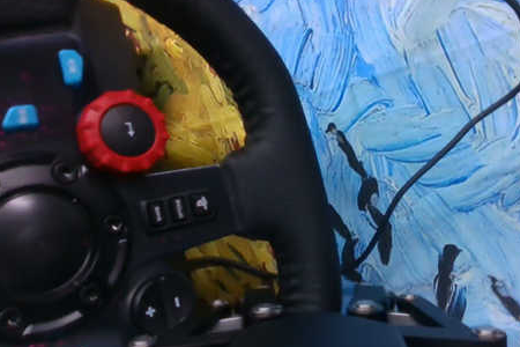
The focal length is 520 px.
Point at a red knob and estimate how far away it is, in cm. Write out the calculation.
Location: (121, 130)
Opposite edges: (122, 91), (122, 172)
Size in pixels = 172 - 91 = 81 px
Physical size: about 3.5 cm
Depth = focal length * physical size / size in pixels = 520 * 3.5 / 81 = 22.5 cm
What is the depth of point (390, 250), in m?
0.343
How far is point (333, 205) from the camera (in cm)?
34.7
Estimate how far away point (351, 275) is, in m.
0.345
